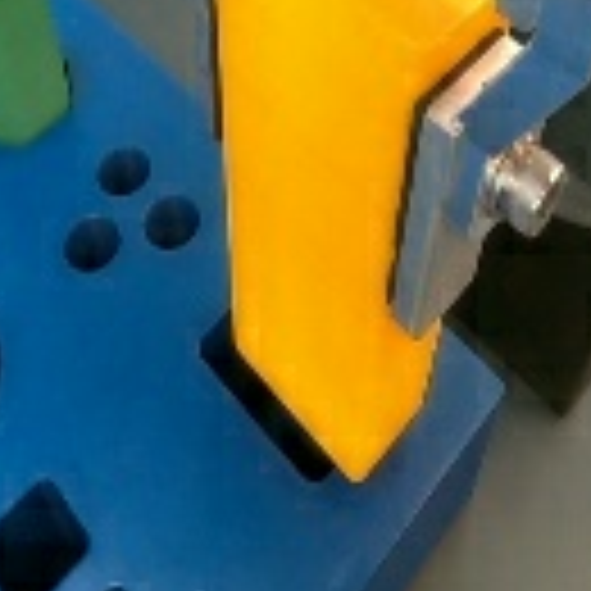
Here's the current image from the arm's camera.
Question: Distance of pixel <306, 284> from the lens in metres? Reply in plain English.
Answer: The distance between the lens and pixel <306, 284> is 0.15 meters.

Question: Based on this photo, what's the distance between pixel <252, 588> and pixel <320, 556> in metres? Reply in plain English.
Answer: The 3D distance between pixel <252, 588> and pixel <320, 556> comes to 0.02 meters.

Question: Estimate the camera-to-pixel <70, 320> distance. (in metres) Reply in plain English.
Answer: From the viewpoint of this photo, pixel <70, 320> is 0.22 meters away.

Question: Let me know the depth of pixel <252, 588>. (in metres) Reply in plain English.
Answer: Relative to the camera, pixel <252, 588> sits at a depth of 0.18 meters.

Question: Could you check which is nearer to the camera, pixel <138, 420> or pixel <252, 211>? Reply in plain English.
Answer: In this photo, of pixel <138, 420> and pixel <252, 211>, the one closer to the camera is pixel <252, 211>.

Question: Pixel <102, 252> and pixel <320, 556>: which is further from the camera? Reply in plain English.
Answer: From the camera's viewpoint, the farther of pixel <102, 252> and pixel <320, 556> is pixel <102, 252>.

